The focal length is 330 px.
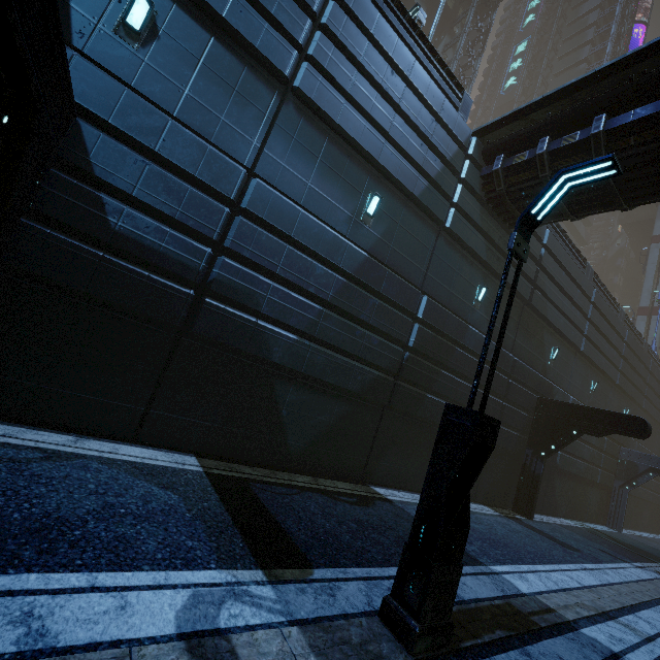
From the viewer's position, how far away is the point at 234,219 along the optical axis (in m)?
6.96

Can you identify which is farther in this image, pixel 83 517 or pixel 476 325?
pixel 476 325

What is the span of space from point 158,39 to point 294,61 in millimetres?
2802

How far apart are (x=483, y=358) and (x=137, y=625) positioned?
13.5ft

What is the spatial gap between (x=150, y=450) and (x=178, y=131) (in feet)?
19.8

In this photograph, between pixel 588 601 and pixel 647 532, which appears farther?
pixel 647 532

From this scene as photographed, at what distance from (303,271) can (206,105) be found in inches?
151

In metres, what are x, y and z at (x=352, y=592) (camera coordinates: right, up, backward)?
(0.27, -3.16, -3.98)

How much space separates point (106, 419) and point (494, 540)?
9.35 m

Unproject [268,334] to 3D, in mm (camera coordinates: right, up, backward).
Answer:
(-1377, -104, -7406)

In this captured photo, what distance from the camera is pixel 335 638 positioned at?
3104 mm

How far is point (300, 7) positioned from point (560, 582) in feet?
46.0

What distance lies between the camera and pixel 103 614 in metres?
2.54

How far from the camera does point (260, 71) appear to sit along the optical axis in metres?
7.24

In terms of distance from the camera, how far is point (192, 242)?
21.1ft

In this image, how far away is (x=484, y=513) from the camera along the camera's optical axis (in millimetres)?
11359

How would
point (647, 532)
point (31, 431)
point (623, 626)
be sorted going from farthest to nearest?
point (647, 532) > point (623, 626) > point (31, 431)

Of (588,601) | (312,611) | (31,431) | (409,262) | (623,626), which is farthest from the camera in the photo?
(409,262)

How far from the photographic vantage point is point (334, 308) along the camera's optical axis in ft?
27.8

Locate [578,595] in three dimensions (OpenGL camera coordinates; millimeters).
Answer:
(4915, -5262, -6539)

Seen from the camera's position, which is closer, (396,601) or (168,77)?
(396,601)

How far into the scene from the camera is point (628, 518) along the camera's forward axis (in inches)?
918

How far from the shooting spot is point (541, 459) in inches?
540
